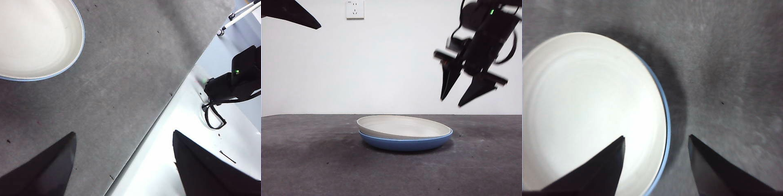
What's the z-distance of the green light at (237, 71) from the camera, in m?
0.444

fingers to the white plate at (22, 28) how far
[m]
0.281

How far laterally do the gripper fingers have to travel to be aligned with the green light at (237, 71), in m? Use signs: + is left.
-0.240

